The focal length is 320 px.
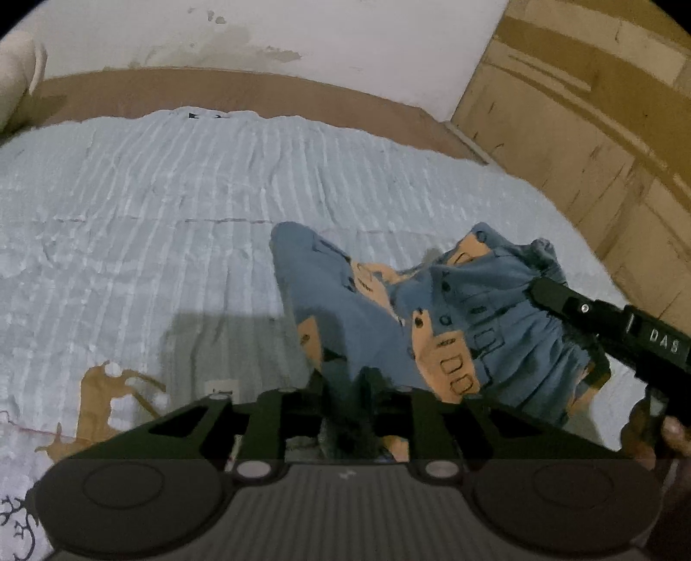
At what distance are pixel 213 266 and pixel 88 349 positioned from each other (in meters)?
0.12

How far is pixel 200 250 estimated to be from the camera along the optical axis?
0.820 ft

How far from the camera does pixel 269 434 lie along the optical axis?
0.248ft

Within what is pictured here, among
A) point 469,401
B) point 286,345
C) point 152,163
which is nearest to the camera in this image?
point 469,401

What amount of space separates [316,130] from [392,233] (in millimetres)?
267

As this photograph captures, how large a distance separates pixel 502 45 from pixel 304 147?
4.077ft

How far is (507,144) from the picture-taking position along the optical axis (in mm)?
1010

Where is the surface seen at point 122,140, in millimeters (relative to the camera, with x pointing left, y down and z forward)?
(324, -227, 333)

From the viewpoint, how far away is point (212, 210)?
0.29 meters

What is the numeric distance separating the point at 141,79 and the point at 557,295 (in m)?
1.20

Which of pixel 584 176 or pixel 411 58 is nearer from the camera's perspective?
pixel 584 176

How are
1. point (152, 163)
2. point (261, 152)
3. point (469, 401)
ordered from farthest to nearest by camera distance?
point (261, 152) → point (152, 163) → point (469, 401)

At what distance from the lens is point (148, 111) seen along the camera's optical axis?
0.55m

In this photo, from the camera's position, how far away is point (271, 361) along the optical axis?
7.96 inches

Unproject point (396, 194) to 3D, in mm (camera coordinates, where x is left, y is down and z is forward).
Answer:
(-64, -137, 406)

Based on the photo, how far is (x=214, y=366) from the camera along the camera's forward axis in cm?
18.5

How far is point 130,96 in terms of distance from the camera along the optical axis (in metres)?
0.59

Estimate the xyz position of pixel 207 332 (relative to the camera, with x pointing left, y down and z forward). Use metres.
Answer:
(0.095, 0.023, 0.201)

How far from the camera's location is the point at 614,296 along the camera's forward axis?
479 mm

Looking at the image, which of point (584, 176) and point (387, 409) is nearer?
point (387, 409)

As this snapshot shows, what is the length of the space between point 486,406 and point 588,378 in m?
0.14

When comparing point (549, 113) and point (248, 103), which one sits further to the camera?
point (549, 113)

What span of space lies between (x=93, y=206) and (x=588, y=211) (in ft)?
3.57
